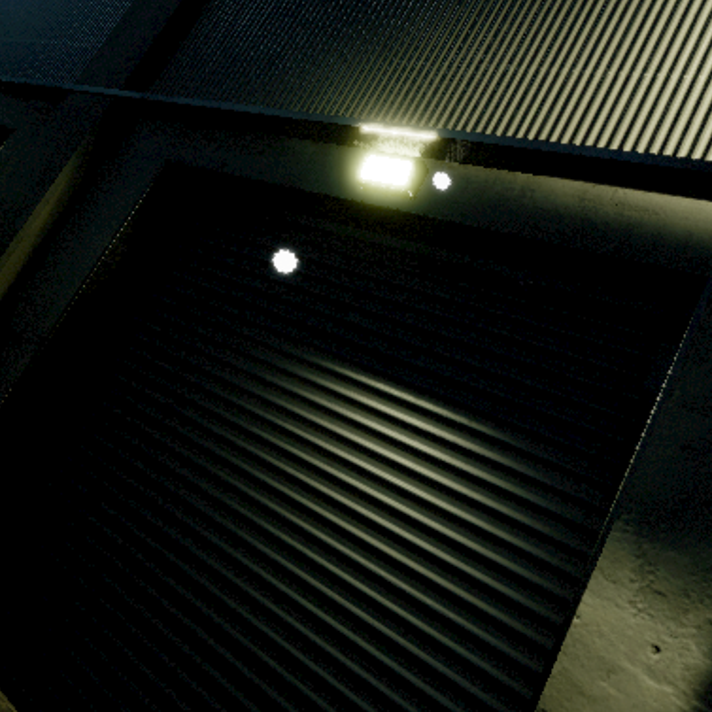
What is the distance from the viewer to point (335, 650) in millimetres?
3678

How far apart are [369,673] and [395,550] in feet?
2.34

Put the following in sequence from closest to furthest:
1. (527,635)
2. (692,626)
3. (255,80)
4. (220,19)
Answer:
(692,626), (527,635), (255,80), (220,19)

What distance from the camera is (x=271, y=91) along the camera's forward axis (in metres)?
5.77

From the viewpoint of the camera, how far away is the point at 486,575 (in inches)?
137

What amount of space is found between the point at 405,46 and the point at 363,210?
162cm

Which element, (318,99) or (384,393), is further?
(318,99)

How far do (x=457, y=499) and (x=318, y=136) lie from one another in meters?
3.20

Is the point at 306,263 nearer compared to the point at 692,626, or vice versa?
the point at 692,626

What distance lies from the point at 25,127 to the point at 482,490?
7.22 m

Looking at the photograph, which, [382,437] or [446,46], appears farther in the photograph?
[446,46]

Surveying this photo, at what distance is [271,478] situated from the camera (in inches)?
173

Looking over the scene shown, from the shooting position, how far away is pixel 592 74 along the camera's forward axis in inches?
168

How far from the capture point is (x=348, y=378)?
447 centimetres

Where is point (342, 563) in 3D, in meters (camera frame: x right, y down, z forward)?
(-0.08, 1.35, 3.89)

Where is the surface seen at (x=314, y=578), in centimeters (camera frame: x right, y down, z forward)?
(-26, 146, 393)

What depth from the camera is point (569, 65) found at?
4380 mm

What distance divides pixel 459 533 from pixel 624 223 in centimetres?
214

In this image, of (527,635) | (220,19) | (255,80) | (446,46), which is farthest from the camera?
(220,19)

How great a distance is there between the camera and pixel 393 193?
4.53 m

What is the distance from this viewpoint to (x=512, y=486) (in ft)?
11.9

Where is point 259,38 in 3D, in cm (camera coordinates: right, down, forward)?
(-97, -323, 624)

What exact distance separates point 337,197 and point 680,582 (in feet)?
11.5
